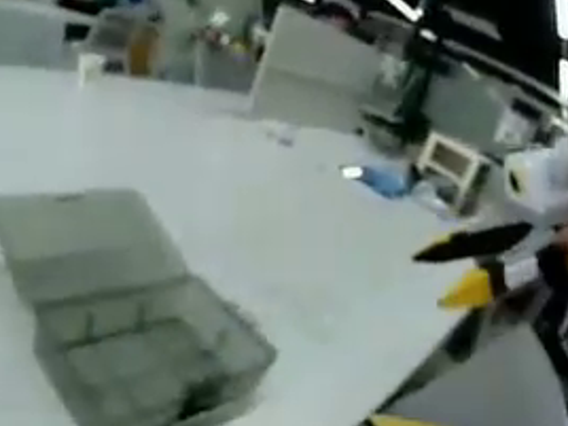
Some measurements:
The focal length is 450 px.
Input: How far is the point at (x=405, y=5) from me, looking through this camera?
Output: 516.8 cm
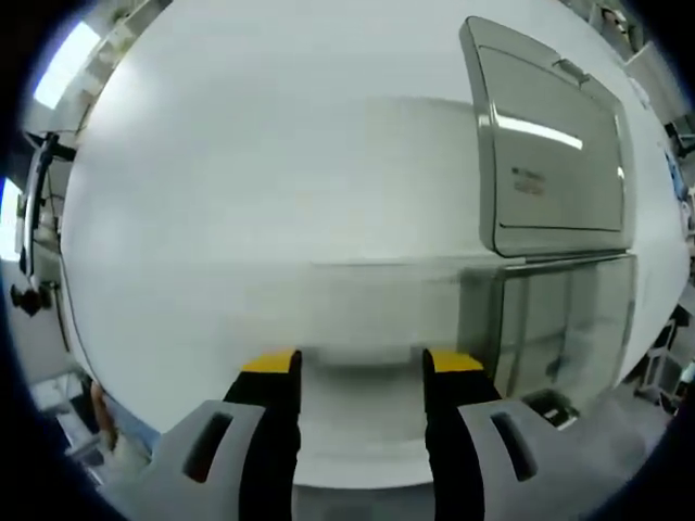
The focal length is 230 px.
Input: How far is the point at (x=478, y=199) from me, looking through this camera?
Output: 12.5 cm
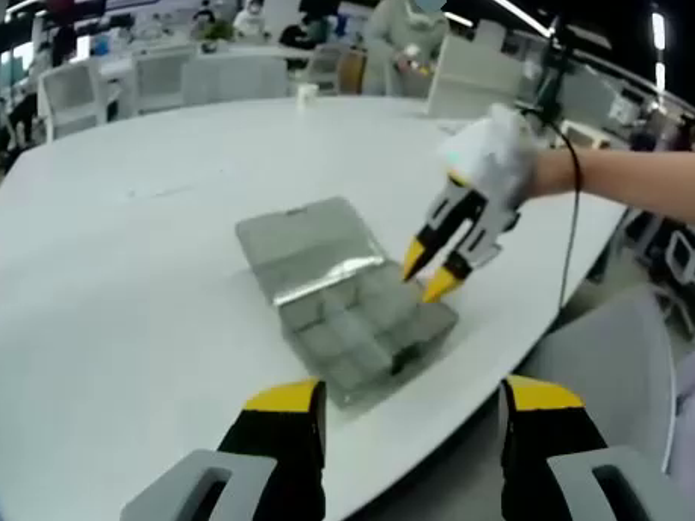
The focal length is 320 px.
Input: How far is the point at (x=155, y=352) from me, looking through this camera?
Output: 30.2 cm
